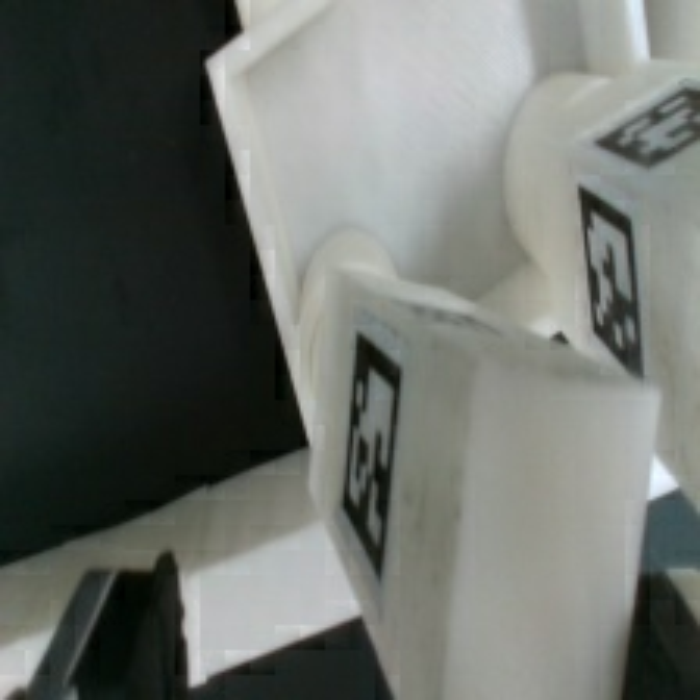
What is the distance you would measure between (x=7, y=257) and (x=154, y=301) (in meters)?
0.04

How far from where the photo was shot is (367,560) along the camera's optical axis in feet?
0.29

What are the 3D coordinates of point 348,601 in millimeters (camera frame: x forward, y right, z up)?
(146, -2, -43)

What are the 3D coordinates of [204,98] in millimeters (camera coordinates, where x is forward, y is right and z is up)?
(146, -44, 41)

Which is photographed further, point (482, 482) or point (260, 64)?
point (260, 64)

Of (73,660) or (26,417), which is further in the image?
(26,417)

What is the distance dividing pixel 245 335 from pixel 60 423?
6.2cm

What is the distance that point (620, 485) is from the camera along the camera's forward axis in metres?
0.07

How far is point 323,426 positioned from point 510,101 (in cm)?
8.5

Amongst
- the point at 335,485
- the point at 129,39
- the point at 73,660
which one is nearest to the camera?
the point at 73,660

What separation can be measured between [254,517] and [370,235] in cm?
6.0

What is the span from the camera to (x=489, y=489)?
0.07 m

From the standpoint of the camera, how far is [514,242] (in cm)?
15.8

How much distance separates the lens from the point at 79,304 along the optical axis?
0.506 feet

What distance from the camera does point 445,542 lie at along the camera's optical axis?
0.224ft

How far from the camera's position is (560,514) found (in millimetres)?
68

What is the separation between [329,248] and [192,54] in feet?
0.17

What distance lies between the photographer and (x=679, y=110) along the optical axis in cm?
9.5

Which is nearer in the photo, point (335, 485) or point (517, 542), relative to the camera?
point (517, 542)

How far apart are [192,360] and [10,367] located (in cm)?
5.6

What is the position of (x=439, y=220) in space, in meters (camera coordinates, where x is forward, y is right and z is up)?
(0.156, 0.027, 0.022)

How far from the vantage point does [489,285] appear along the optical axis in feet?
0.53

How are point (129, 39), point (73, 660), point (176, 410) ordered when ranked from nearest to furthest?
point (73, 660), point (129, 39), point (176, 410)
